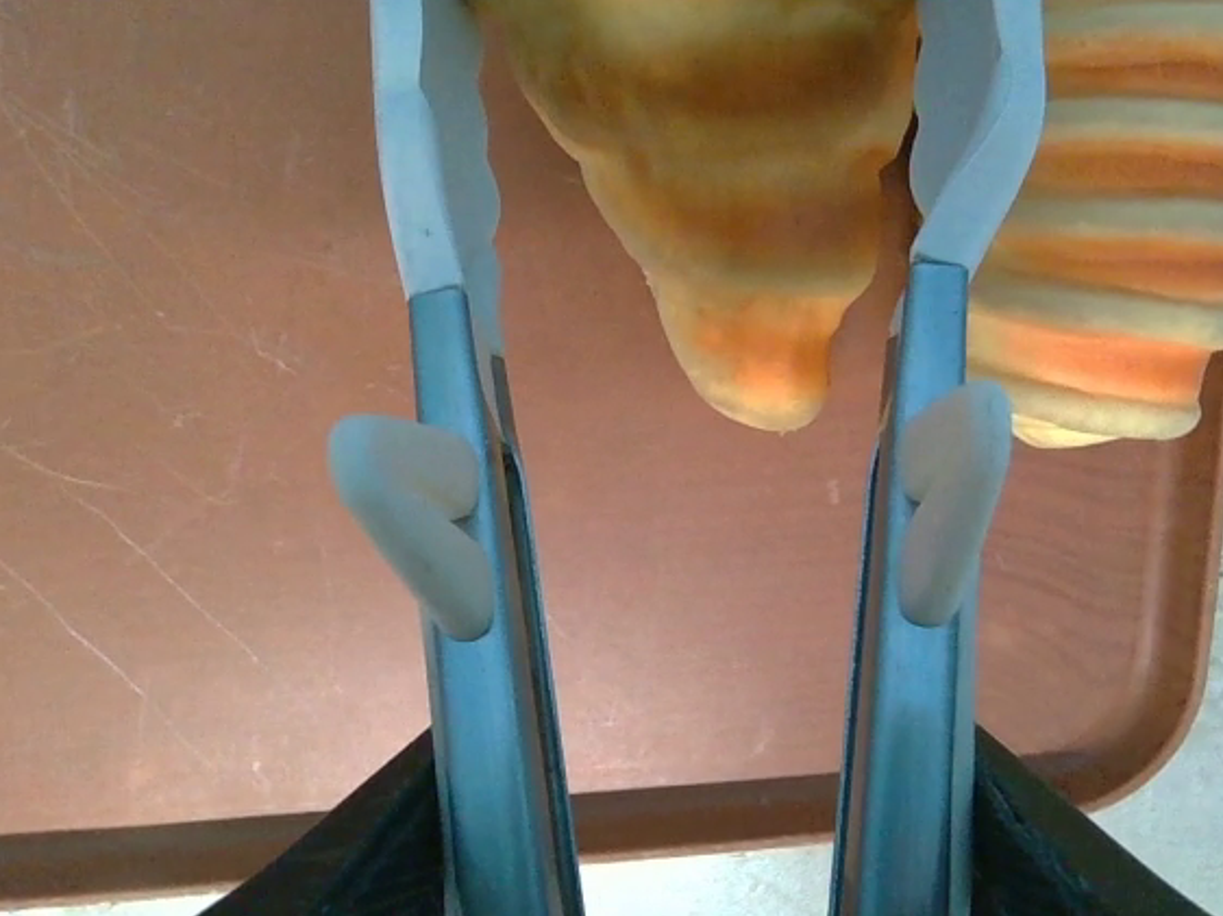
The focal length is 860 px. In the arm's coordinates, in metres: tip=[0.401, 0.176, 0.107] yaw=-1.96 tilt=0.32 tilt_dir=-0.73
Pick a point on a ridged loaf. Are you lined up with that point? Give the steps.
Ridged loaf: pixel (1126, 190)
Going straight down, the gripper lands at: (655, 542)
Offset right in the image ≈ 0.078 m
Offset up in the image ≈ 0.069 m
Image right, in the arm's axes = (cos(yaw), sin(yaw)) = (cos(-1.96), sin(-1.96)) = (-0.379, -0.925)
Image up, in the arm's axes = (-sin(yaw), cos(yaw)) = (0.925, -0.379)
Move = offset right × image right + offset up × image up = 0.078 × (-0.379, -0.925) + 0.069 × (0.925, -0.379) = (0.034, -0.098) m
New position = tip + move = (0.401, 0.176) + (0.034, -0.098) = (0.435, 0.078) m
Distance to move = √(0.034² + (-0.098)²) = 0.104 m
Lined up (within 0.02 m)? 0.104 ≥ 0.02, so no
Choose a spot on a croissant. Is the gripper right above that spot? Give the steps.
Croissant: pixel (721, 212)
Going straight down, the gripper lands at: (655, 542)
Offset right in the image ≈ 0.010 m
Offset up in the image ≈ 0.066 m
Image right, in the arm's axes = (cos(yaw), sin(yaw)) = (cos(-1.96), sin(-1.96)) = (-0.379, -0.925)
Image up, in the arm's axes = (-sin(yaw), cos(yaw)) = (0.925, -0.379)
Move = offset right × image right + offset up × image up = 0.010 × (-0.379, -0.925) + 0.066 × (0.925, -0.379) = (0.057, -0.034) m
New position = tip + move = (0.401, 0.176) + (0.057, -0.034) = (0.458, 0.142) m
Distance to move = √(0.057² + (-0.034)²) = 0.066 m
Lined up (within 0.02 m)? 0.066 ≥ 0.02, so no
